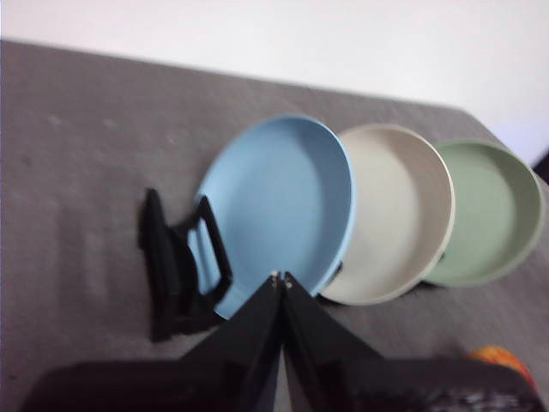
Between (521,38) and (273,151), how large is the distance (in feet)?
3.107

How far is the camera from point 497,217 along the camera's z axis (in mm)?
503

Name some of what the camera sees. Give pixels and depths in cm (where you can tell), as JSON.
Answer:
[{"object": "blue plate", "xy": [283, 193], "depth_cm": 39.0}, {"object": "apple", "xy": [502, 360]}]

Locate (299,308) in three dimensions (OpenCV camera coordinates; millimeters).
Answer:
(5, 27, 102)

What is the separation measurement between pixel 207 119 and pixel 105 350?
40.5 cm

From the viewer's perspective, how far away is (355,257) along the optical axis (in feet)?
1.405

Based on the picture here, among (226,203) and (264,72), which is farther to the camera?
(264,72)

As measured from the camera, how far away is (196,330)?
0.370 meters

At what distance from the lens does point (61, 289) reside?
0.357m

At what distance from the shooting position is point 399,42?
89.2cm

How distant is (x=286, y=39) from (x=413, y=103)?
0.422 metres

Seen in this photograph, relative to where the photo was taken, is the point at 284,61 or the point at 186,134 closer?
the point at 186,134

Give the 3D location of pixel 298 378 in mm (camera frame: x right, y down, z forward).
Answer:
(4, 41, 93)

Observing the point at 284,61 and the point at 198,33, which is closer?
the point at 198,33

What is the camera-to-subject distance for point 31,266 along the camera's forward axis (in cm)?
36.2

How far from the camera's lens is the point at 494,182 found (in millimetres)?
517

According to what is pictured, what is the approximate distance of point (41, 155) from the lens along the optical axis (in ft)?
1.512

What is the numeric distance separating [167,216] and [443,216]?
302mm
